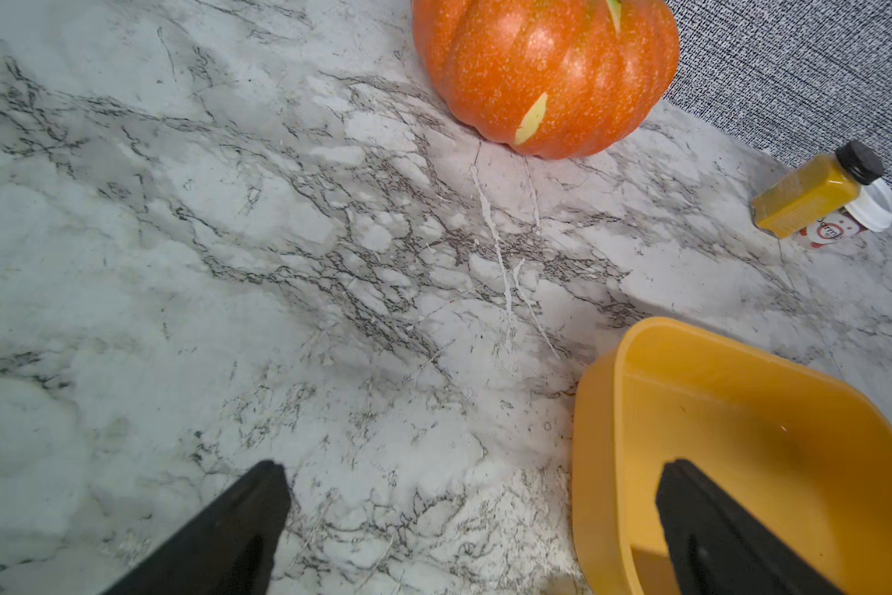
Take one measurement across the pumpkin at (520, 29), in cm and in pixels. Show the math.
Physical size ≈ 19.8 cm
Opposite edges: (413, 29), (676, 29)
Size in pixels = 676 - 413 = 263 px
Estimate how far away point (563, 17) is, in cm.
25.5
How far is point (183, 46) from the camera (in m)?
0.286
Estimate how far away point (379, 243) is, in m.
0.271
